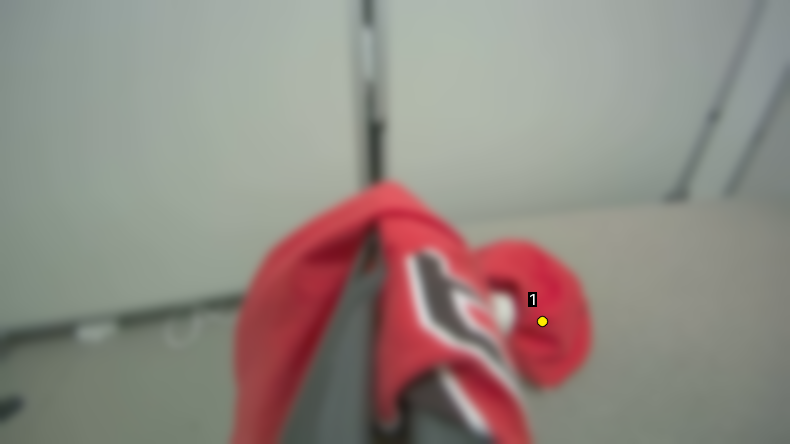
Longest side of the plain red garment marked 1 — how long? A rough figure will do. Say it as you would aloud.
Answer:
one hundred twenty-eight millimetres
